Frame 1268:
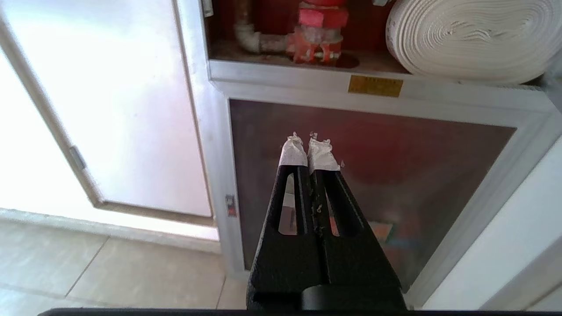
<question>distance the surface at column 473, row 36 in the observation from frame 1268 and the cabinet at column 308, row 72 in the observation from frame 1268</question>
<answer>I'd say 28.1 centimetres.</answer>
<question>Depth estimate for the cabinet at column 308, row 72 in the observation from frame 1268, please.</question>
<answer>I'd say 52.3 centimetres.</answer>
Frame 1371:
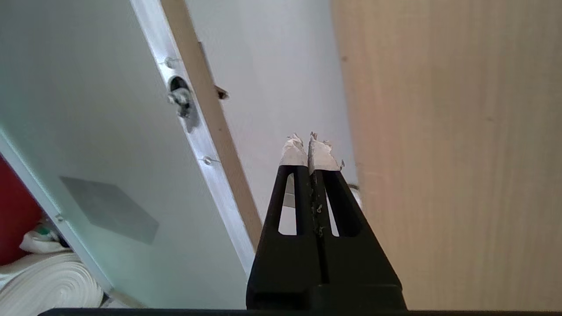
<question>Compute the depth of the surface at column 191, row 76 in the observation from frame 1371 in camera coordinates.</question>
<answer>Around 20.8 centimetres.</answer>
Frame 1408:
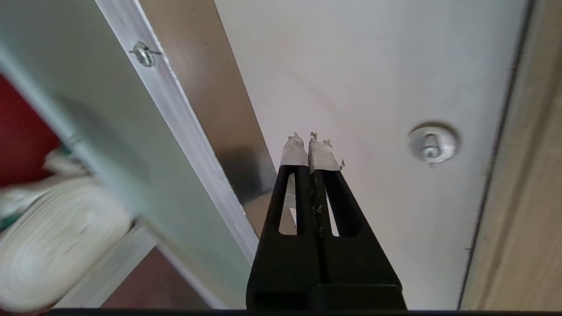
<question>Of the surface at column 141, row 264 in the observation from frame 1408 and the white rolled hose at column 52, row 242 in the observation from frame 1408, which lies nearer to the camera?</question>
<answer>The nearer one is the white rolled hose at column 52, row 242 in the observation from frame 1408.</answer>
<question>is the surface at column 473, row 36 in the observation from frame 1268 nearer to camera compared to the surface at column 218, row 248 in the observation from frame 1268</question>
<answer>yes</answer>
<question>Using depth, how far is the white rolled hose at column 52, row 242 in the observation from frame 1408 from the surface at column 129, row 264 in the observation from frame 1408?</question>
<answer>About 17.2 centimetres apart.</answer>
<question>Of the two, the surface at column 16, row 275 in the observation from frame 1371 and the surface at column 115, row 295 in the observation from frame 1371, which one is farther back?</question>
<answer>Looks like the surface at column 115, row 295 in the observation from frame 1371.</answer>
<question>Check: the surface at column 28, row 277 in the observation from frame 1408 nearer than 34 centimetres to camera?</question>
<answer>no</answer>
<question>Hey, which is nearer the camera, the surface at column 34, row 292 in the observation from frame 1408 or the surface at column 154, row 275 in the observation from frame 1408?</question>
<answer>The nearer one is the surface at column 34, row 292 in the observation from frame 1408.</answer>
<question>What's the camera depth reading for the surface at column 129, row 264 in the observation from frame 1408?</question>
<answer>The surface at column 129, row 264 in the observation from frame 1408 sits about 68.9 centimetres away.</answer>
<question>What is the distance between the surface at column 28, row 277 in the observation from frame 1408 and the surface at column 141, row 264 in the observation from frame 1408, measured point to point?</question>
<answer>Roughly 21.5 centimetres in a straight line.</answer>
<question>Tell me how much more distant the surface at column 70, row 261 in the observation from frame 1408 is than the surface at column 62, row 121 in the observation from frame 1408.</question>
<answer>The gap is 10.1 centimetres.</answer>
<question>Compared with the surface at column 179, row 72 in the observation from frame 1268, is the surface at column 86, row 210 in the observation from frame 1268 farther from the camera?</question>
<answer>yes</answer>
